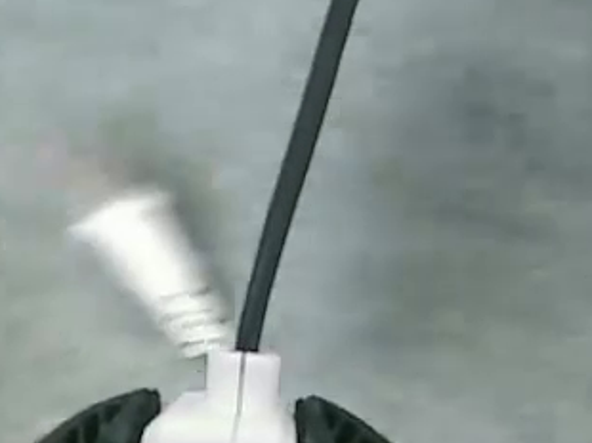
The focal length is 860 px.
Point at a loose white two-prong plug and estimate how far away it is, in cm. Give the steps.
Position in the image: (146, 272)
Edge pixels: (136, 298), (193, 246)
Span in pixels = √((193 − 136)² + (298 − 246)²) = 77 px
Physical span ≈ 1.9 cm
Distance from the camera = focal length × physical span / span in pixels = 860 × 1.9 / 77 = 21.2 cm
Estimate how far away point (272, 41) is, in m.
0.194
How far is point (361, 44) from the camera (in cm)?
19.3
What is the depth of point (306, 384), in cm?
20.5
